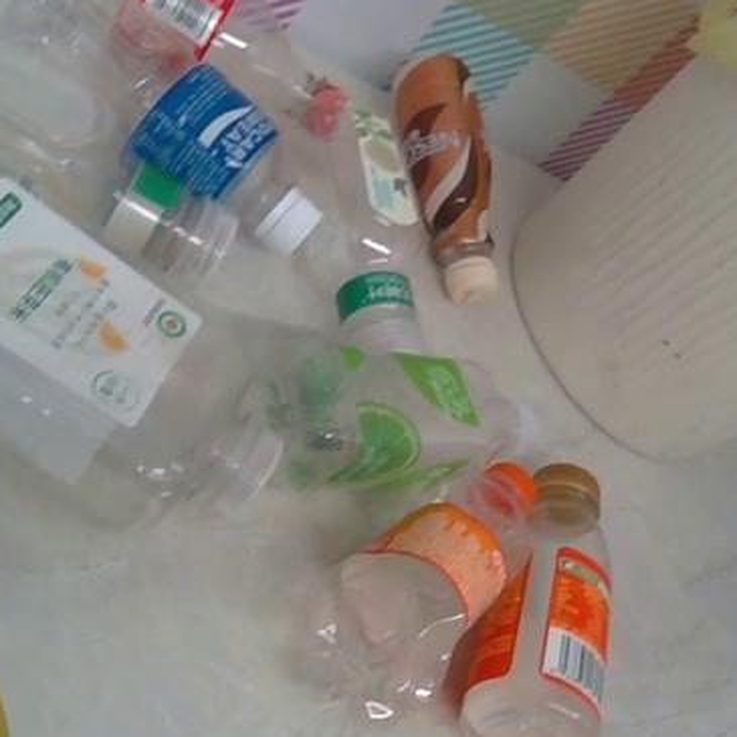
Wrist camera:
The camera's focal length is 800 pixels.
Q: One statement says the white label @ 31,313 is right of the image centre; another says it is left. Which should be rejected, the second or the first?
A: the first
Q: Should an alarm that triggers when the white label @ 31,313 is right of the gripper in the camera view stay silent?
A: yes
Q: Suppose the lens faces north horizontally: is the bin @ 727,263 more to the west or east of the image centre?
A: east
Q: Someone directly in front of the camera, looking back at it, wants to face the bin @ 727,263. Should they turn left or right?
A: left
